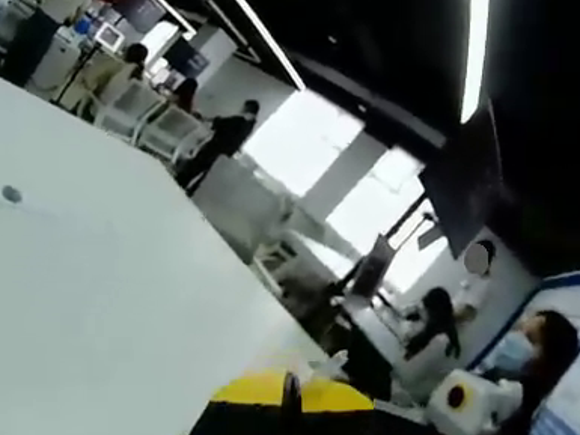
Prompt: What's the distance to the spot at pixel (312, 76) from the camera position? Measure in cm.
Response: The camera is 526.1 cm from the spot at pixel (312, 76).

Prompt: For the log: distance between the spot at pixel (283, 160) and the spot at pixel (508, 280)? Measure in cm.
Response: About 399.0 cm, straight-line.

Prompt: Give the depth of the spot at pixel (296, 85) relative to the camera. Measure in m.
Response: It's roughly 5.499 m from the lens.

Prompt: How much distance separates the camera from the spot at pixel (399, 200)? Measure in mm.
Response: Somewhere near 4612 mm.

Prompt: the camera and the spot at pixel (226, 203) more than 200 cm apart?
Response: no

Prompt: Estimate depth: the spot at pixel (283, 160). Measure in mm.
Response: 5352 mm from the camera.

